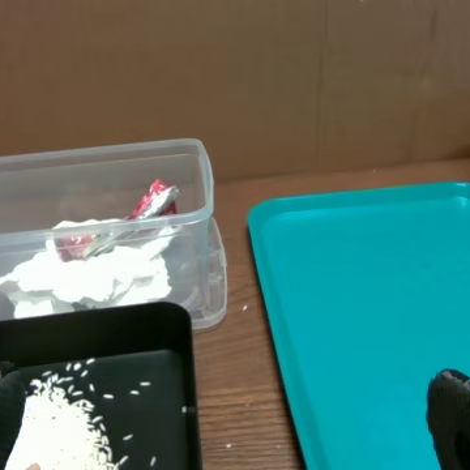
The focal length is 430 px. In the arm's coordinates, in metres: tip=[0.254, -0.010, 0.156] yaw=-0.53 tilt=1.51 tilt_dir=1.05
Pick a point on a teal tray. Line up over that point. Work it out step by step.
Teal tray: at (423, 280)
Spot straight below the gripper: below the image
Offset right in the image: about 0.169 m
Offset up in the image: about 0.251 m
Image right, in the arm's axes = (cos(yaw), sin(yaw)) = (cos(-0.53), sin(-0.53)) = (0.863, -0.506)
Image up, in the arm's axes = (-sin(yaw), cos(yaw)) = (0.506, 0.863)
Move = offset right * image right + offset up * image up = 0.169 * (0.863, -0.506) + 0.251 * (0.506, 0.863) = (0.273, 0.131) m
Goal = tip + move = (0.254, -0.010) + (0.273, 0.131) = (0.527, 0.121) m
Length of the move = sqrt(0.273^2 + 0.131^2) = 0.303 m
Lined up already (within 0.02 m)? 0.303 >= 0.02, so no
